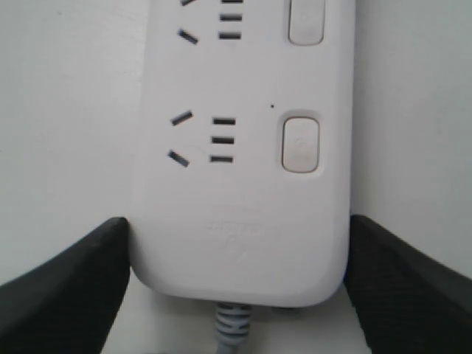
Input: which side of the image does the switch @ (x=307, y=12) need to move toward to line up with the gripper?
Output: Left
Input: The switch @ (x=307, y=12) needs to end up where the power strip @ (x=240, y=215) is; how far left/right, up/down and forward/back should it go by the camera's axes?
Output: Left by 0.022 metres, down by 0.065 metres and back by 0.009 metres
